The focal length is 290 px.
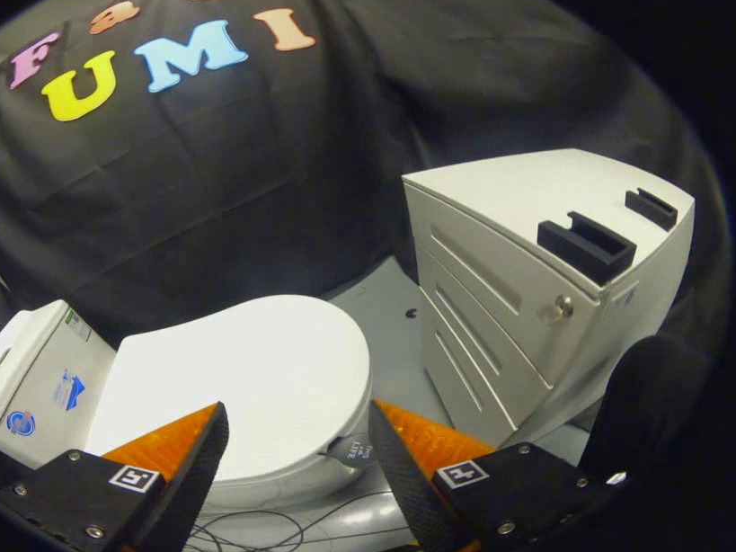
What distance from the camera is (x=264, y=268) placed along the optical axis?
1078 millimetres

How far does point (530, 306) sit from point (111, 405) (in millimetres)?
582

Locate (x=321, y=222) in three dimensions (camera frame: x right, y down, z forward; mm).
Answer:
(-176, -240, 1120)

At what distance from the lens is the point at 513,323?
0.28 meters

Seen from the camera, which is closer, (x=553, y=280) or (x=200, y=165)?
(x=553, y=280)

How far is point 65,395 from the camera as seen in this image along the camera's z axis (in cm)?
22.2

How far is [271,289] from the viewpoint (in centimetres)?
113.7

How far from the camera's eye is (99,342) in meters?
0.37

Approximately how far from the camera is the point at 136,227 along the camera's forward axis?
0.76 m

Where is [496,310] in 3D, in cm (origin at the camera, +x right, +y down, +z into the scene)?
(15.0, 4.3, 31.6)

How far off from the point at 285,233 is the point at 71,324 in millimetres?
824

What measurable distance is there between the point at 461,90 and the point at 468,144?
0.21 m

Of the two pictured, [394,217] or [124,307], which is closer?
[124,307]

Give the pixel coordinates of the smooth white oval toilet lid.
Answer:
(248, 372)

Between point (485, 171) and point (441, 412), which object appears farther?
point (441, 412)

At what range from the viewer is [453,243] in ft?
1.24

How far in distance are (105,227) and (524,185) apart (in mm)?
1146

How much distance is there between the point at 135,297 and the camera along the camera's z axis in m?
0.85
